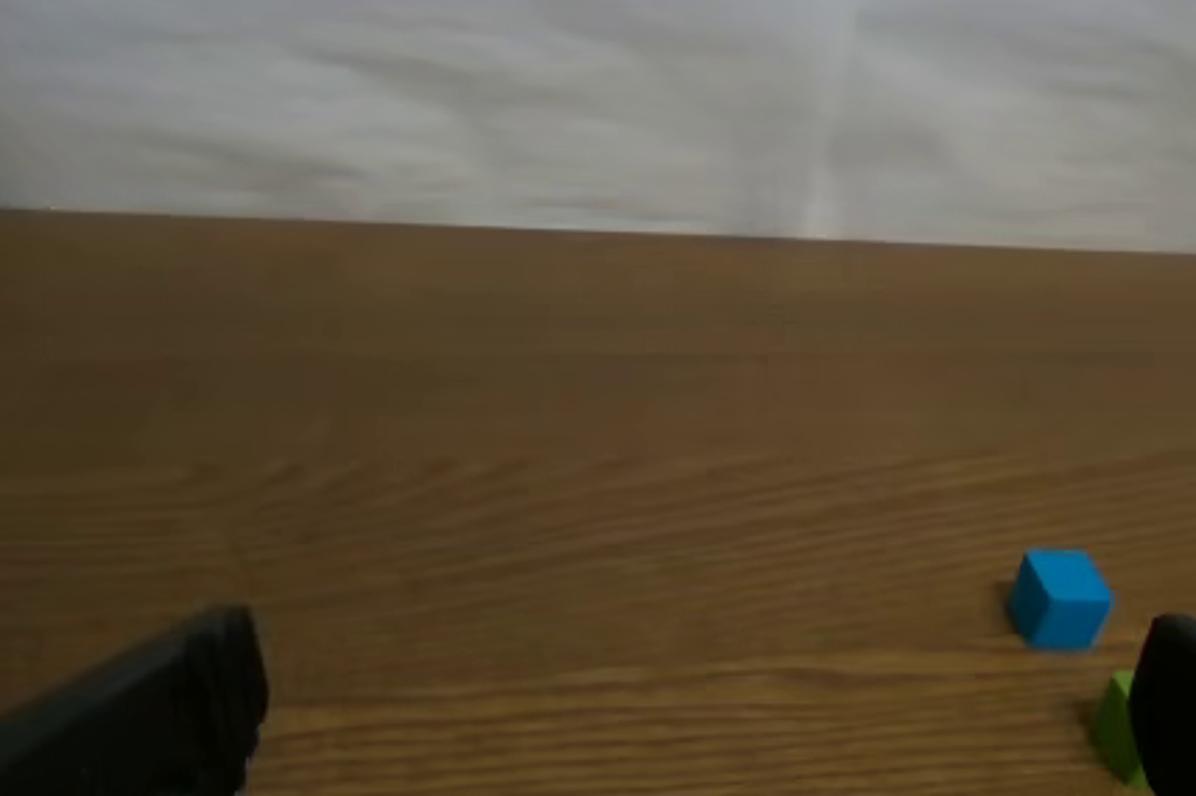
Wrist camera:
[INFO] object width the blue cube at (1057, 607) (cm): 3.6
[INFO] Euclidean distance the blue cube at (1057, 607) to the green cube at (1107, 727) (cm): 4.5
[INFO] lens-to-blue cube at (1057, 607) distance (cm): 34.1
